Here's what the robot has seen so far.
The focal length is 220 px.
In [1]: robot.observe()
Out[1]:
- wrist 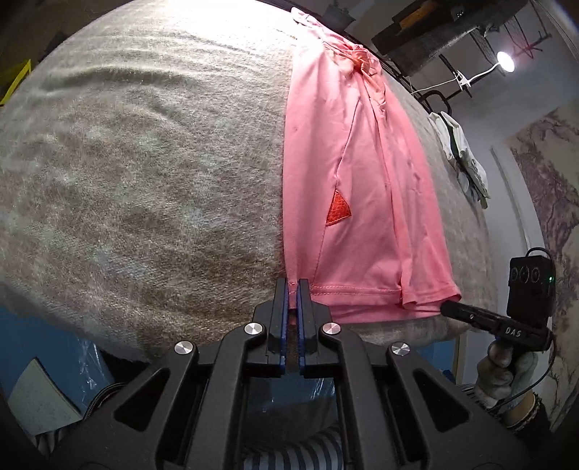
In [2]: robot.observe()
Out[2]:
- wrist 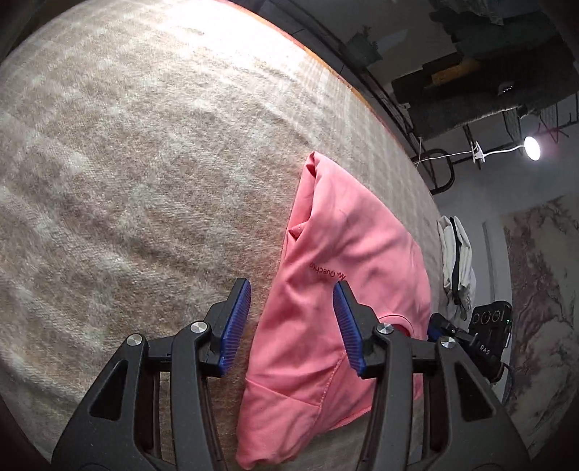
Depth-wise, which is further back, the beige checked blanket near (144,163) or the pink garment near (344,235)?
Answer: Depth comparison of the beige checked blanket near (144,163) and the pink garment near (344,235): the farther is the pink garment.
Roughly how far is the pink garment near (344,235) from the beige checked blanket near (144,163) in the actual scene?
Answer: The 3D distance between the pink garment near (344,235) and the beige checked blanket near (144,163) comes to 13.8 cm.
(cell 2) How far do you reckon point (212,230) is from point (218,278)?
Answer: Between point (212,230) and point (218,278), the distance is 2.5 cm.
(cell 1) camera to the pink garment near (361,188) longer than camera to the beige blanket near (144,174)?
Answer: yes
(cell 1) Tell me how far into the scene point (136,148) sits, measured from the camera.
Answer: The camera sees point (136,148) at a depth of 11.2 cm.
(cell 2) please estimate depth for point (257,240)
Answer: Along the camera's viewing axis, point (257,240) is 13.0 cm out.
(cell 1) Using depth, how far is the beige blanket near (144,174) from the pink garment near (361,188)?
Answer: The beige blanket near (144,174) and the pink garment near (361,188) are 17.1 cm apart.
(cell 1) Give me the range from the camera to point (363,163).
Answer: Looking through the camera, point (363,163) is about 20.3 cm away.
